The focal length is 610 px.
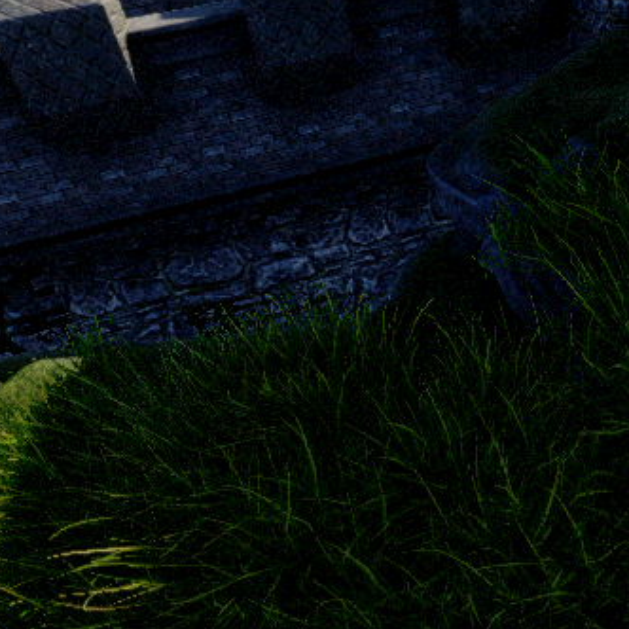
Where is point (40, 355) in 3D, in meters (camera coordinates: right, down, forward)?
(-3.27, 0.45, 8.25)

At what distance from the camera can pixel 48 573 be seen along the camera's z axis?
3825 millimetres

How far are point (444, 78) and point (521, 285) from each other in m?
6.36

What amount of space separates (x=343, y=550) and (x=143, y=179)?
305 inches

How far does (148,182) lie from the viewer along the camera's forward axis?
9.78m

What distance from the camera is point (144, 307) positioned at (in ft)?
38.5

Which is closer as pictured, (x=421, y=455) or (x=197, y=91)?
(x=421, y=455)

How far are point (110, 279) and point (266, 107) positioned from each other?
4.22 metres

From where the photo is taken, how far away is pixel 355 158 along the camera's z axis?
9.90 m

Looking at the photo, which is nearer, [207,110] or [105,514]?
[105,514]

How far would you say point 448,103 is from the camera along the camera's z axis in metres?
9.58

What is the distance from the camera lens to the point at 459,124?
9.82 metres

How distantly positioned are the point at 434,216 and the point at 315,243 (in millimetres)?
2352

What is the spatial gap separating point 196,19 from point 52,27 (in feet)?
5.81

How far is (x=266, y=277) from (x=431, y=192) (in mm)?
3497

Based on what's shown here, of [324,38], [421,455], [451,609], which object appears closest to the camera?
[451,609]

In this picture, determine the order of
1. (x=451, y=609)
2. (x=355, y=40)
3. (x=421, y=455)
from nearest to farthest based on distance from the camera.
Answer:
(x=451, y=609), (x=421, y=455), (x=355, y=40)

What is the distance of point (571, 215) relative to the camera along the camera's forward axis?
3571mm

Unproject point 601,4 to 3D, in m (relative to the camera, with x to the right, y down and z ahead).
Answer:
(4.11, -4.45, 7.81)

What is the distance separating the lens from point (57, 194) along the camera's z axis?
971 cm

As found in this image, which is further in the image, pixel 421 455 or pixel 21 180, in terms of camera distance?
pixel 21 180

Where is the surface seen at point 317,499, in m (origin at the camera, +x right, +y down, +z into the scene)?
(0.05, 1.00, 3.47)

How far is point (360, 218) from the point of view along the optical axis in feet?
36.9
